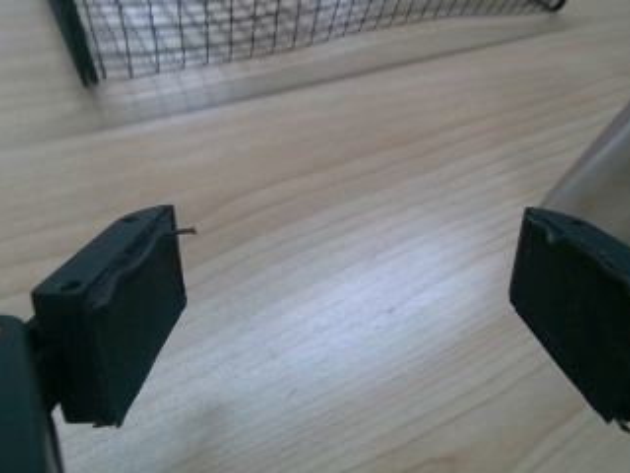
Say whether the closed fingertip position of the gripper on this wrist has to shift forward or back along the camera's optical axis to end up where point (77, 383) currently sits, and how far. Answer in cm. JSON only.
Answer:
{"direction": "back", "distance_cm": 4.2}

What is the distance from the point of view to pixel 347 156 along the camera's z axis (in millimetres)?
216

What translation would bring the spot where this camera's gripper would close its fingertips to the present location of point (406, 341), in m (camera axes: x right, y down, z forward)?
(0.023, 0.038, 0.051)

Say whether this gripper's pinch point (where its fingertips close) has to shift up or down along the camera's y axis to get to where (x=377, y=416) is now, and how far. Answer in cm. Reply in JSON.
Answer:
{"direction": "down", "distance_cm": 5.9}

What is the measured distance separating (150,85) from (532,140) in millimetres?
216

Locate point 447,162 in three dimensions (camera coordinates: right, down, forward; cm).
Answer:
(7.0, -3.9, 22.4)

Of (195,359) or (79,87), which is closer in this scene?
(195,359)

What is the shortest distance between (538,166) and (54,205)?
0.239m

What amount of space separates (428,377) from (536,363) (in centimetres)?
4.6

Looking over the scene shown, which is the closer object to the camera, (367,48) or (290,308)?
(290,308)

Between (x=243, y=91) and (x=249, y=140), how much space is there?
3.8 cm

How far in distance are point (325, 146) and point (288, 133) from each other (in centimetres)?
2.1

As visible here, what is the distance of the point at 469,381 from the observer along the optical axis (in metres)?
0.157

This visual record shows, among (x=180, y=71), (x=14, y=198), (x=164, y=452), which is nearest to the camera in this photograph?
(x=164, y=452)

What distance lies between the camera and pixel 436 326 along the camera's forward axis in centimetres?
16.8

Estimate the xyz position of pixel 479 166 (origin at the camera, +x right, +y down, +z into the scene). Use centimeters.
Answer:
(8.8, -3.7, 22.6)

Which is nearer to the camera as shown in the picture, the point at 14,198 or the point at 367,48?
the point at 14,198

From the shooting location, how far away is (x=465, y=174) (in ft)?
0.723

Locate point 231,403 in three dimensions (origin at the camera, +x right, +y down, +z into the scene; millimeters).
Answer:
(-28, 55, 142)

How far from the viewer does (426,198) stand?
0.679 ft

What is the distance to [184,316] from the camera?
157 mm

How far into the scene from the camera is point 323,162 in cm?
21.1

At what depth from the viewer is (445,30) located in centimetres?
30.4

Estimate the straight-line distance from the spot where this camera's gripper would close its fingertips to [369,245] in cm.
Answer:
7.6

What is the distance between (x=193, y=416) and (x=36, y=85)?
0.184m

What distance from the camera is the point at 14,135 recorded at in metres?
0.195

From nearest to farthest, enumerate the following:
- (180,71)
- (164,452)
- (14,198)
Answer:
(164,452) < (14,198) < (180,71)
